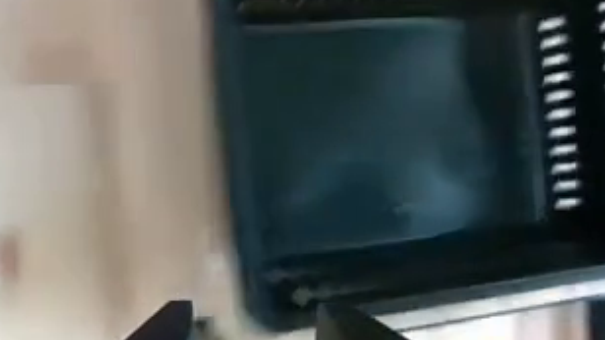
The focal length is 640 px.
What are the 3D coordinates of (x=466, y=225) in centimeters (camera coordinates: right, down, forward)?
(6.8, 2.4, 28.3)

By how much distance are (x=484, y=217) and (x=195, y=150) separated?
12.6cm

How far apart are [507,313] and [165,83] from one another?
7.67 inches

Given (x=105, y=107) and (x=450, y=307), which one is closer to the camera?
(x=450, y=307)

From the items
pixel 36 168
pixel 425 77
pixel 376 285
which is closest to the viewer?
pixel 376 285

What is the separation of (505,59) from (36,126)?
0.650 feet

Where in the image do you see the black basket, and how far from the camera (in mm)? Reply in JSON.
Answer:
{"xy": [448, 132], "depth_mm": 285}

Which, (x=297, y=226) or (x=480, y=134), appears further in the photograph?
(x=480, y=134)

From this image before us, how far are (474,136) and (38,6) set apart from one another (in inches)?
7.42

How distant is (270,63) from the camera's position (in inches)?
10.30

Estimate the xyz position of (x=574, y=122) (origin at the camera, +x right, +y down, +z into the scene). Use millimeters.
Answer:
(103, -17, 269)

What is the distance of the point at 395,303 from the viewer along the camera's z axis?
0.653 ft

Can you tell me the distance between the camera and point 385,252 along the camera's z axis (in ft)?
0.87

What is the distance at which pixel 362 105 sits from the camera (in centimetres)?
27.4

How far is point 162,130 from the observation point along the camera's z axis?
10.55 inches

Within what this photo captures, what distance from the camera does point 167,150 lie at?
0.27m

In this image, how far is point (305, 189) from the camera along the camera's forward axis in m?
0.26

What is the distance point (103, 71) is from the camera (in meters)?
0.26
